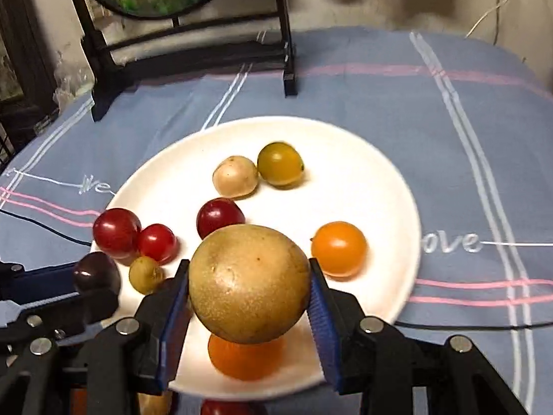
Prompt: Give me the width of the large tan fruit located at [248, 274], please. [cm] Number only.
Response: 4.2

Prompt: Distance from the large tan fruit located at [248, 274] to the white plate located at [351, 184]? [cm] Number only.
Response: 18.2

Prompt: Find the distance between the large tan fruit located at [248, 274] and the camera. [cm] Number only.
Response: 9.7

